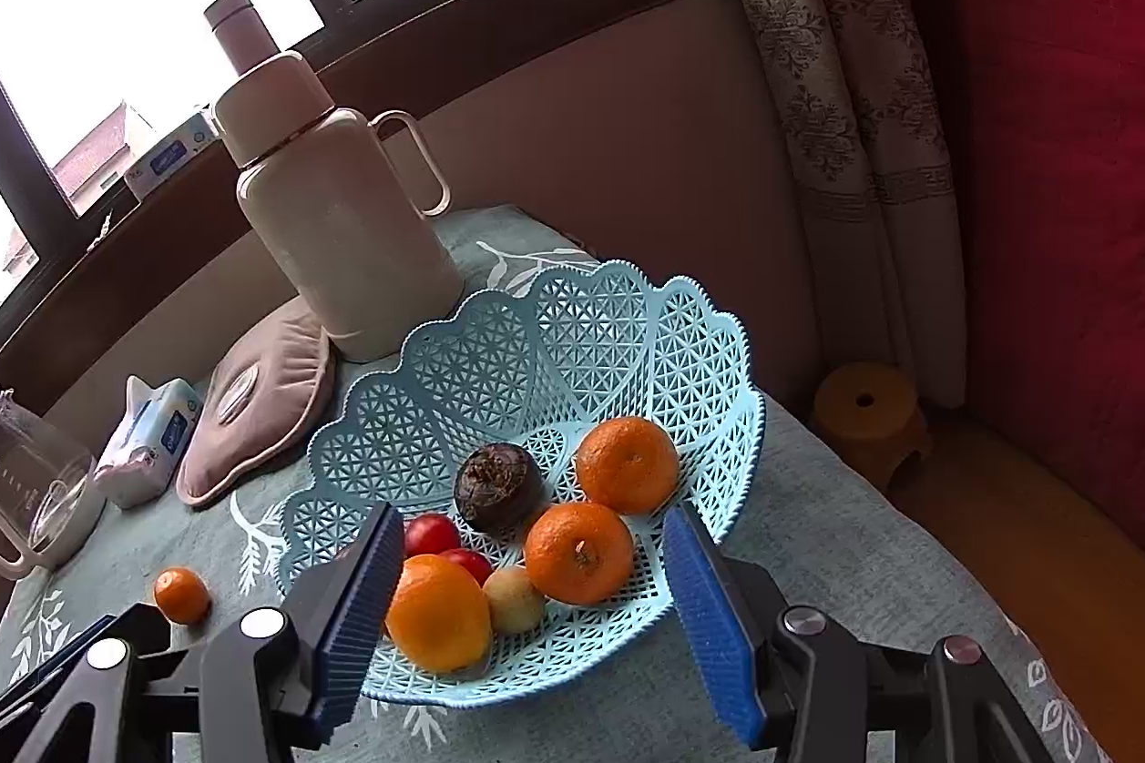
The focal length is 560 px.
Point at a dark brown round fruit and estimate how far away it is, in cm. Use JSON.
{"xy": [501, 485], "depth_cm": 23.8}
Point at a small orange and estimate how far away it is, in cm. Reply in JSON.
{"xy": [628, 465], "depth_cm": 20.7}
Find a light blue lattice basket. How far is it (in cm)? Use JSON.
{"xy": [592, 346], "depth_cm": 28.4}
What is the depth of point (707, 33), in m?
0.673
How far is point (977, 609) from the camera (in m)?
0.130
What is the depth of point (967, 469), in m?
0.777
